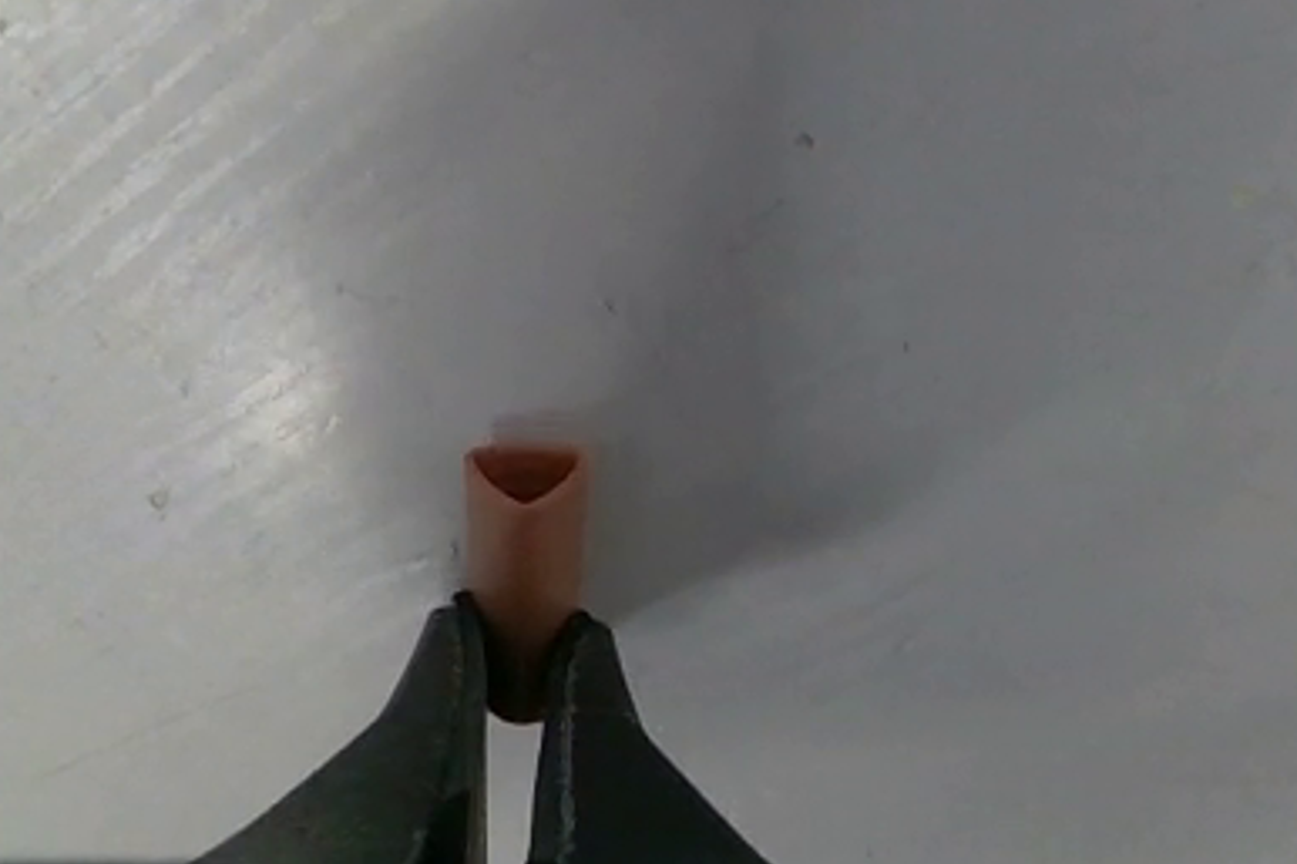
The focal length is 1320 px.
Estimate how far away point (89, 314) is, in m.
0.13
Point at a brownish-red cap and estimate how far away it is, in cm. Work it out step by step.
Position in the image: (522, 482)
Endpoints: (468, 583), (579, 583)
Size in pixels = 579 − 468 = 111 px
Actual size ≈ 1.2 cm
Distance from the camera = focal length × actual size ÷ size in pixels = 1320 × 1.2 ÷ 111 = 14.3 cm
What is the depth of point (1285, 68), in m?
0.12
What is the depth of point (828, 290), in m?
0.13
